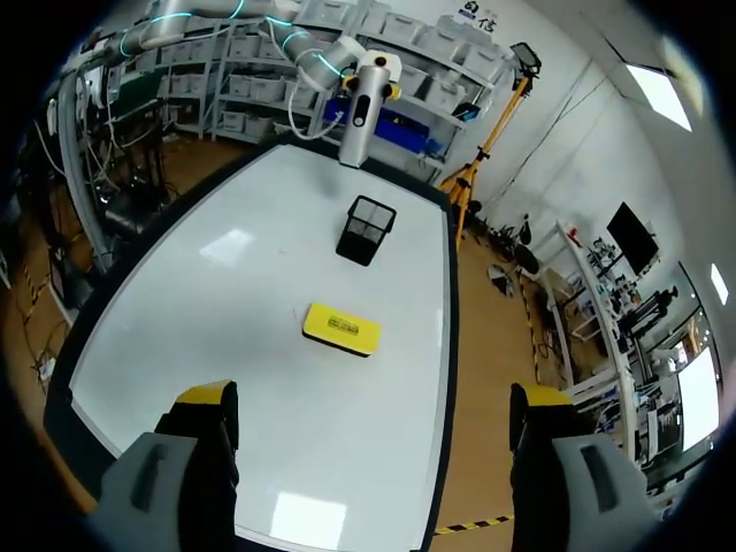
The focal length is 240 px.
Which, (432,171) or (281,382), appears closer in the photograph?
(281,382)

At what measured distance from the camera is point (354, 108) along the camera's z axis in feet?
1.027

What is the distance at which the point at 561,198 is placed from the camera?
2119 mm

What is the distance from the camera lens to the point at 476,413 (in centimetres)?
120.1

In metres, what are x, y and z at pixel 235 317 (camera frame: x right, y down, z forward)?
(-0.205, 0.054, 0.313)

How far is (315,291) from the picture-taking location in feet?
1.294

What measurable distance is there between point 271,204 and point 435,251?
1.311ft

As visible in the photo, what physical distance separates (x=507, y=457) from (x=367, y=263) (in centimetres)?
154.2

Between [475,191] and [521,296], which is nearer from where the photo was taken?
[521,296]

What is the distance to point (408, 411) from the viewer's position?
32.2cm

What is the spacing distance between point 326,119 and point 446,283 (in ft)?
6.048

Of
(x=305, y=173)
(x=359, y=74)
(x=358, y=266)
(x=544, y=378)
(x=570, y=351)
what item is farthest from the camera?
(x=570, y=351)

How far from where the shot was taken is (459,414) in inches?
45.94

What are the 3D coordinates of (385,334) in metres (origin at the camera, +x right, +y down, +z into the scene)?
(0.019, 0.086, 0.392)

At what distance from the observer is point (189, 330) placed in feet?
0.889

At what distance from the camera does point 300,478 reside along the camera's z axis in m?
0.216

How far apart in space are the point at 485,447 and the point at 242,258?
1518 mm

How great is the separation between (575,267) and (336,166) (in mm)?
3767

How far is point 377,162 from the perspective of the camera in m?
0.793

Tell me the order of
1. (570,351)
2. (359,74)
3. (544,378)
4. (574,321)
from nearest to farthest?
(359,74)
(544,378)
(570,351)
(574,321)

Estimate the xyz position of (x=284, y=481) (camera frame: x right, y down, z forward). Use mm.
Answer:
(-109, 245, 207)

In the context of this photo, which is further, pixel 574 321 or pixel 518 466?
pixel 574 321

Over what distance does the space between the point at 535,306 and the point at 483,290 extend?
2.591 feet
